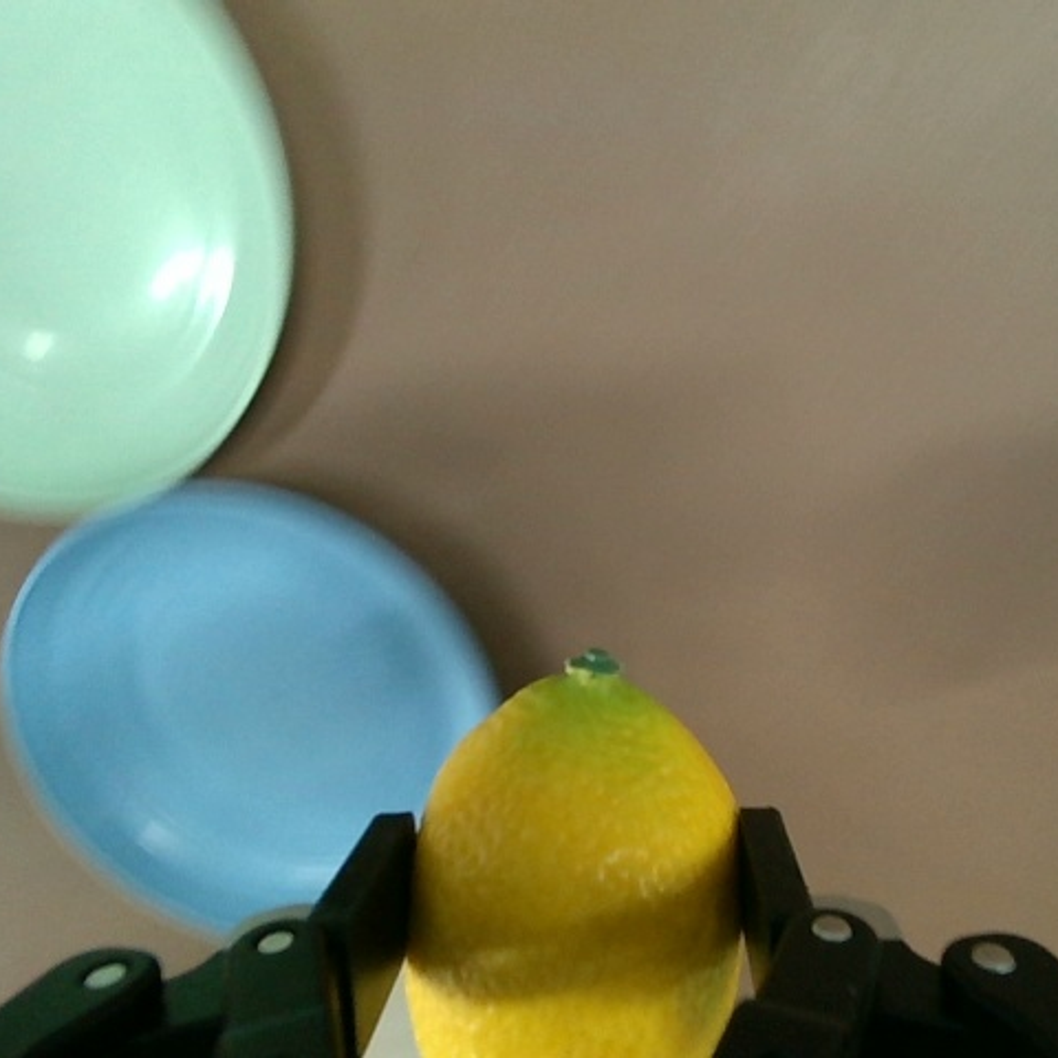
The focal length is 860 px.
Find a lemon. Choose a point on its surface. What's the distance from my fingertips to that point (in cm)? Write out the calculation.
Where the fingertips would meet: pixel (577, 843), depth ≈ 16.4 cm
Lemon: pixel (576, 920), depth ≈ 12.6 cm
Forward = object depth − fingertip depth = 12.6 − 16.4 = -3.8 cm
Right of the fingertips ≈ 0.2 cm
Down from the fingertips ≈ -0.2 cm
Total distance = √(forward² + right² + down²) = √((-3.8)² + 0.2² + (-0.2)²) = 3.8 cm
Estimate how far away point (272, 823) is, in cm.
35.2
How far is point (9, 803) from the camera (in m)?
0.37
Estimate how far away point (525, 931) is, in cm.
12.7
